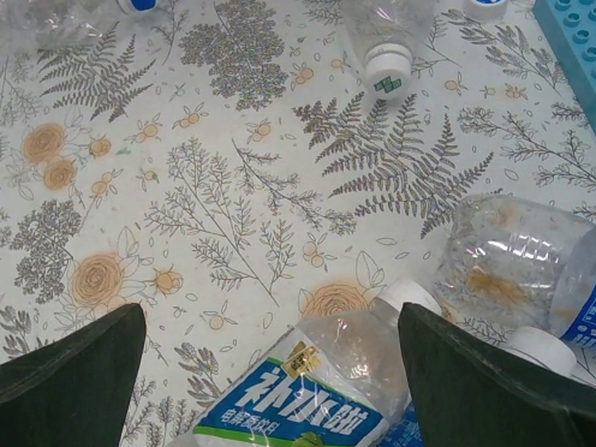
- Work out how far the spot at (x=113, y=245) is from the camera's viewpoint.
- 33.6 centimeters
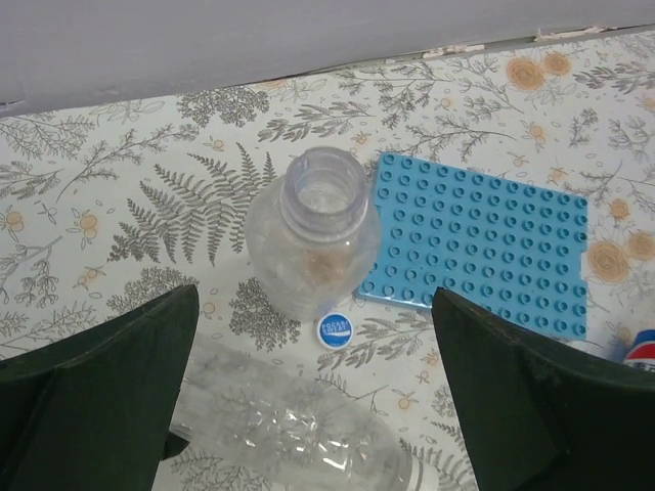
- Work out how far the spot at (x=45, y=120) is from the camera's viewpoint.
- 34.2 centimeters
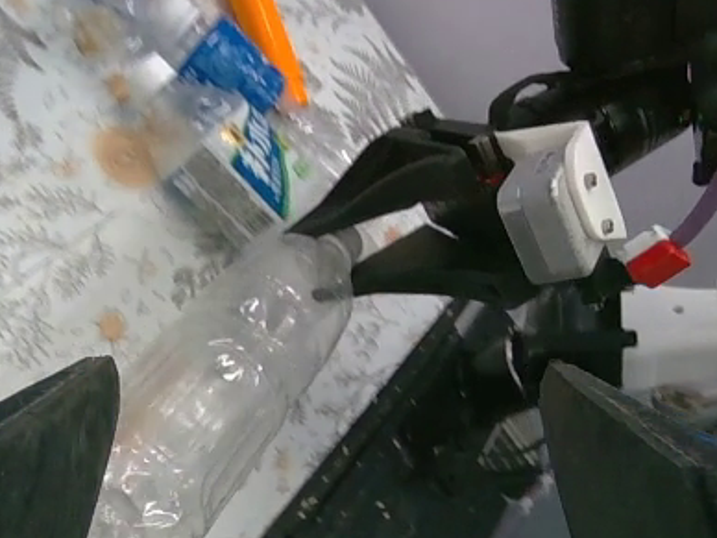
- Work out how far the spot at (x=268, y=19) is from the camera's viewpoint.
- 57.9 centimeters
